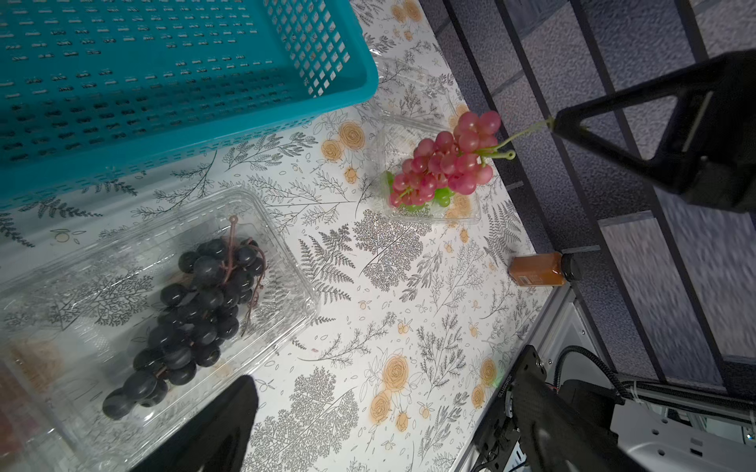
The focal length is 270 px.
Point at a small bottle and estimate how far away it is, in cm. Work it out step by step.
Location: (539, 269)
Edges: (544, 254), (545, 285)
Size in pixels = √((545 − 544)² + (285 − 254)²) = 31 px
Actual size ≈ 5.1 cm
Distance = focal length × actual size ÷ size in pixels = 270 × 5.1 ÷ 31 = 44.4 cm
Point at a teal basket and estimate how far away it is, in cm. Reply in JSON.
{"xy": [138, 84], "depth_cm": 25.1}
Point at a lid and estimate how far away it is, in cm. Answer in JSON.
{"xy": [571, 268], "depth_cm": 42.0}
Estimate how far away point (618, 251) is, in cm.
51.6
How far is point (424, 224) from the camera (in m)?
0.414
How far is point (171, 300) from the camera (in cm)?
22.0
